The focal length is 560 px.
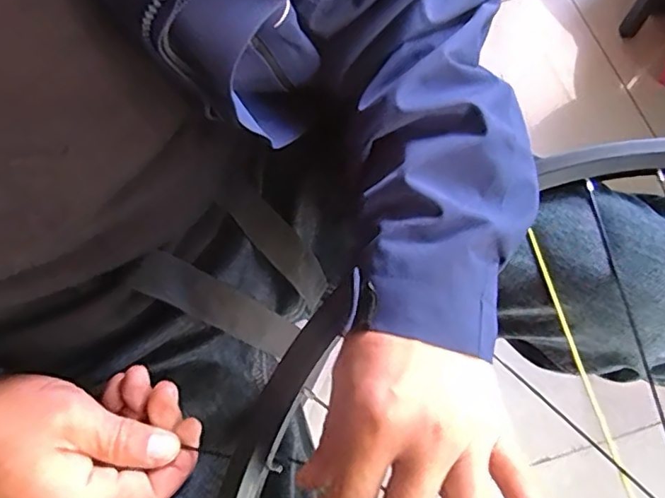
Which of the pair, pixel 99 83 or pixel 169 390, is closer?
pixel 99 83

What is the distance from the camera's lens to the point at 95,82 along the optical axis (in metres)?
0.273

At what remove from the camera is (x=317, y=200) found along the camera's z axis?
0.437 meters

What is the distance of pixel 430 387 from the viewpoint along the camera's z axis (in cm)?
27.1

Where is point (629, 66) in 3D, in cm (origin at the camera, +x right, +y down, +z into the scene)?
(53.1, -32.6, 95.2)

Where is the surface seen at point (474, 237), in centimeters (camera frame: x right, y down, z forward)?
(7.6, -0.6, 29.4)

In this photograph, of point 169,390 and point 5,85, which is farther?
point 169,390

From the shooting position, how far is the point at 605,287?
0.329 metres

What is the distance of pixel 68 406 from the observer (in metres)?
0.328

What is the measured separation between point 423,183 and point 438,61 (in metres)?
0.078

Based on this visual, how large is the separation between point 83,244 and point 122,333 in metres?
0.081

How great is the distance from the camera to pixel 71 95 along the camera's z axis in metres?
0.266

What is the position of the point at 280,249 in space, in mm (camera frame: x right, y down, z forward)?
(-38, 0, 434)

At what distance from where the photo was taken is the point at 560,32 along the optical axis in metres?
1.488

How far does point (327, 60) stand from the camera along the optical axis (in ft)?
1.174

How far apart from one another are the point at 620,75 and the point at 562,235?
78.3cm

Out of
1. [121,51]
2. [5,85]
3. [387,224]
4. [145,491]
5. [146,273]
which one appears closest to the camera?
[5,85]

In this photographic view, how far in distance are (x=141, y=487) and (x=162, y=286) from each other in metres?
0.120

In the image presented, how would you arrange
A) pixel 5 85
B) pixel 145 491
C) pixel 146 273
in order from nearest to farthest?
pixel 5 85
pixel 145 491
pixel 146 273

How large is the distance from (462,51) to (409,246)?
132 mm

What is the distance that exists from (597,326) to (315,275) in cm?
21.8

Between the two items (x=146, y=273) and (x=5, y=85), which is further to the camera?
(x=146, y=273)

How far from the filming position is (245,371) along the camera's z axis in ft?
1.567
